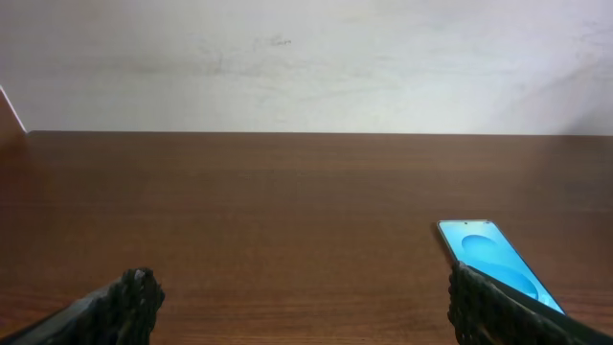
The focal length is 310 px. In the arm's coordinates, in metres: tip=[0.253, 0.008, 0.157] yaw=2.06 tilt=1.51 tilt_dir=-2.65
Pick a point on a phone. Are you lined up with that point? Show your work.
Phone: at (480, 245)
Going straight down, the gripper lands: below the picture
Offset right in the picture ≈ 0.192 m
Offset up in the picture ≈ 0.190 m
Picture right, in the arm's axes = (cos(yaw), sin(yaw)) = (cos(2.06), sin(2.06)) = (-0.470, 0.883)
Picture up, in the arm's axes = (-sin(yaw), cos(yaw)) = (-0.883, -0.470)
Move = offset right × picture right + offset up × picture up = 0.192 × (-0.470, 0.883) + 0.190 × (-0.883, -0.470) = (-0.258, 0.080) m
Goal = tip + move = (0.253, 0.008) + (-0.258, 0.080) = (-0.005, 0.088) m
Distance to move = √((-0.258)² + 0.080²) = 0.270 m
Lined up (within 0.02 m)? 0.270 ≥ 0.02, so no
